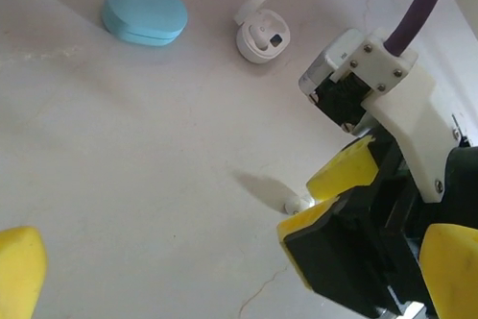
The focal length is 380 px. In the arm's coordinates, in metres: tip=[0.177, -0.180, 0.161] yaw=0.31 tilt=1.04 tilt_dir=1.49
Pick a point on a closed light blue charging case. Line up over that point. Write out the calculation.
Closed light blue charging case: at (144, 13)
Spot straight below the gripper: (89, 274)
Error right in the picture ≈ 0.005 m
Error up in the picture ≈ 0.163 m
Picture right, in the arm's axes = (cos(yaw), sin(yaw)) = (cos(0.31), sin(0.31)) = (0.952, 0.305)
Picture up, in the arm's axes = (-sin(yaw), cos(yaw)) = (-0.305, 0.952)
Move = error right × picture right + error up × picture up = 0.005 × (0.952, 0.305) + 0.163 × (-0.305, 0.952) = (-0.045, 0.157) m
New position = tip + move = (0.177, -0.180) + (-0.045, 0.157) = (0.132, -0.023) m
Distance to move = √((-0.045)² + 0.157²) = 0.163 m
Already lined up (within 0.02 m)? 0.163 ≥ 0.02, so no
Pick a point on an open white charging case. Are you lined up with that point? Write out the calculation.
Open white charging case: at (261, 37)
Spot straight below the gripper: (89, 274)
Error right in the picture ≈ 0.107 m
Error up in the picture ≈ 0.184 m
Picture right, in the arm's axes = (cos(yaw), sin(yaw)) = (cos(0.31), sin(0.31)) = (0.952, 0.305)
Picture up, in the arm's axes = (-sin(yaw), cos(yaw)) = (-0.305, 0.952)
Move = error right × picture right + error up × picture up = 0.107 × (0.952, 0.305) + 0.184 × (-0.305, 0.952) = (0.046, 0.208) m
New position = tip + move = (0.177, -0.180) + (0.046, 0.208) = (0.223, 0.028) m
Distance to move = √(0.046² + 0.208²) = 0.213 m
Lined up (within 0.02 m)? 0.213 ≥ 0.02, so no
